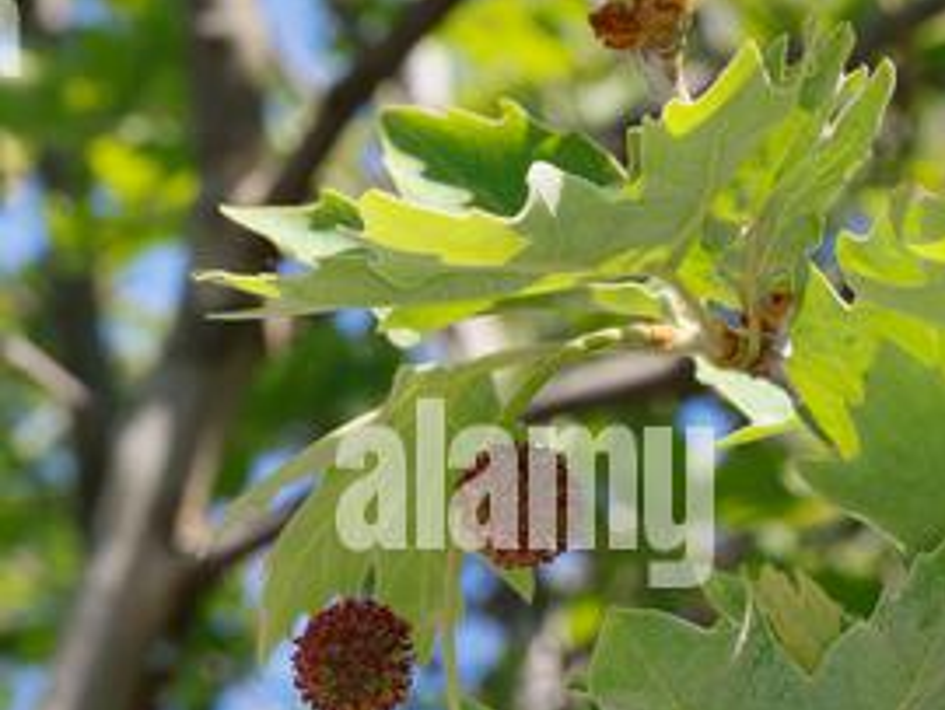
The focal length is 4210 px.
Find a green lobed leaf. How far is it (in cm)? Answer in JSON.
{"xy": [638, 222], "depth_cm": 75.3}
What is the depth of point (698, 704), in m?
0.758
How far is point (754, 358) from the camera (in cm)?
80.4
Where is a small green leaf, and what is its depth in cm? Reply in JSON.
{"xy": [481, 159], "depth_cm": 82.6}
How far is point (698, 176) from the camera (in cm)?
74.8
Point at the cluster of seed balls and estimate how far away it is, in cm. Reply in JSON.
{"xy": [383, 676], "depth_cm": 80.1}
